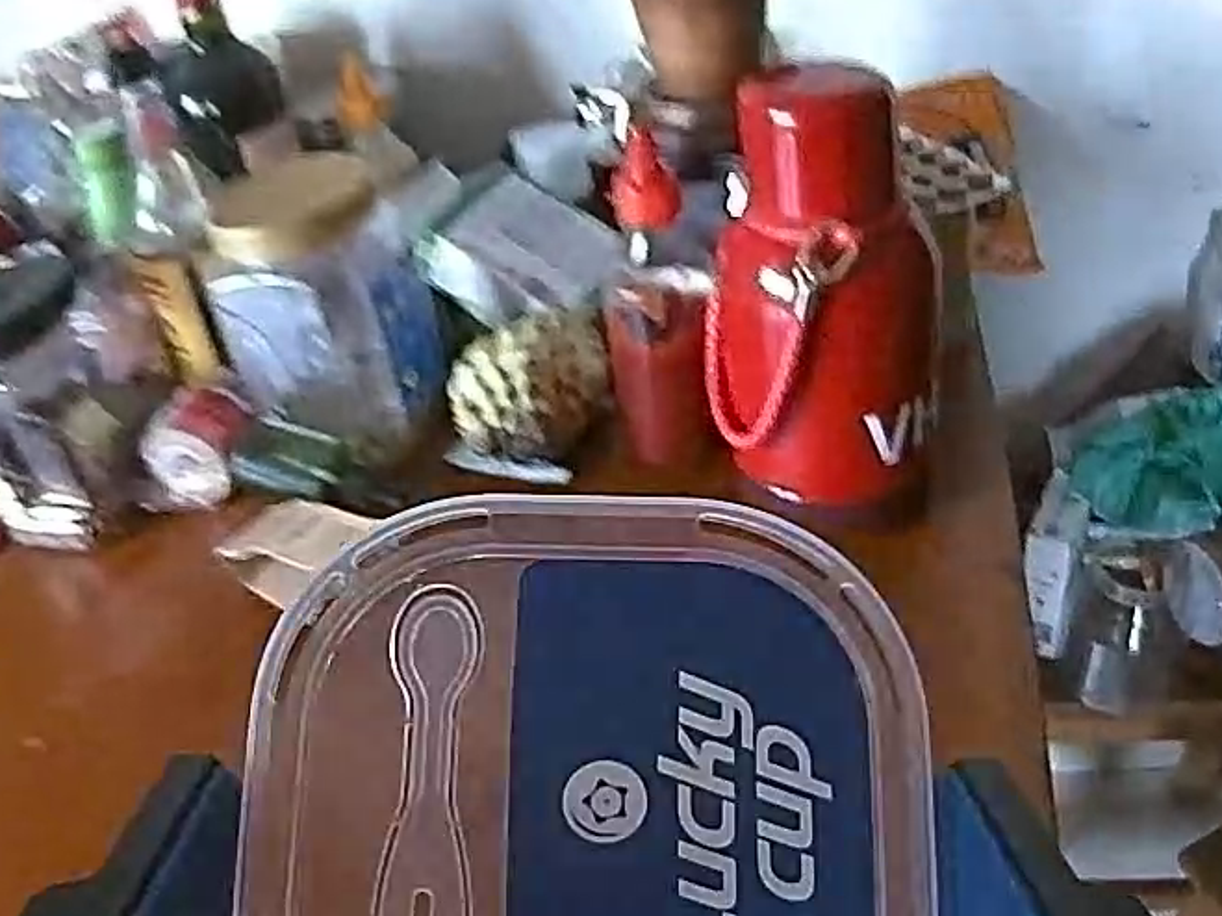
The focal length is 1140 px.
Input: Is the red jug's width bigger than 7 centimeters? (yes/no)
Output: Yes
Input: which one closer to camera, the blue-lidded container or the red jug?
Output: The blue-lidded container
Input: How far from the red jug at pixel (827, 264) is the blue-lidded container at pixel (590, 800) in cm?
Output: ~36 centimeters
